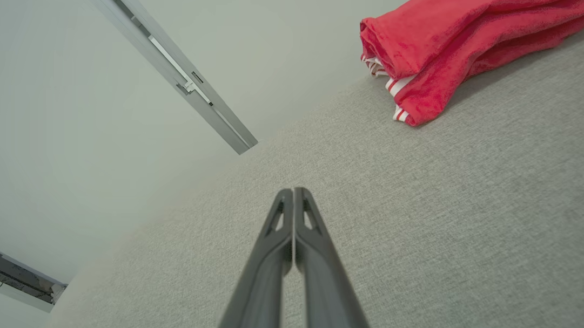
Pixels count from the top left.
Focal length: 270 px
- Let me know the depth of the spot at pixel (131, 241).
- approximately 19.3 inches
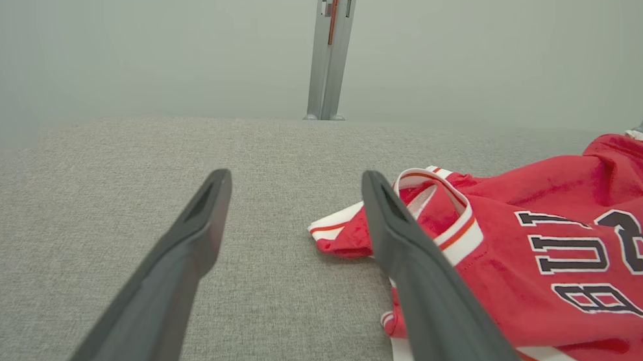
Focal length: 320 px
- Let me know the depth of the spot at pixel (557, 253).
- approximately 9.6 inches
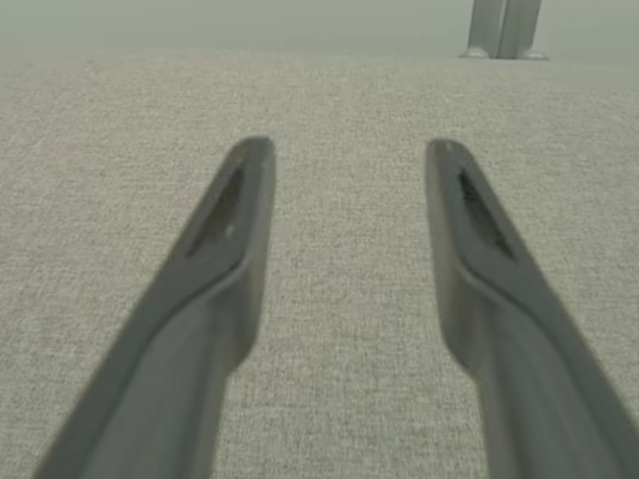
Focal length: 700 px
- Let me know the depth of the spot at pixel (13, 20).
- approximately 29.5 inches
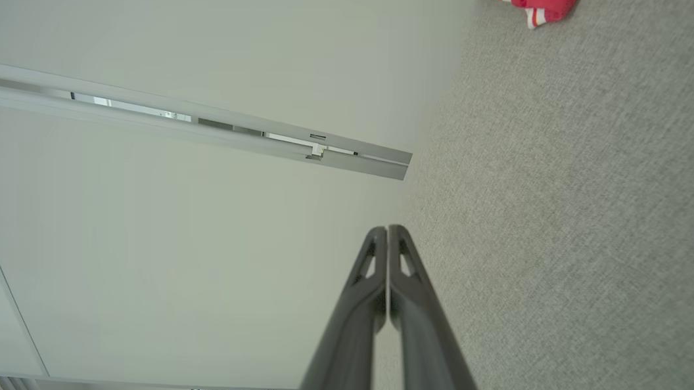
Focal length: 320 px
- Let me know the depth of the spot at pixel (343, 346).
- approximately 2.5 inches
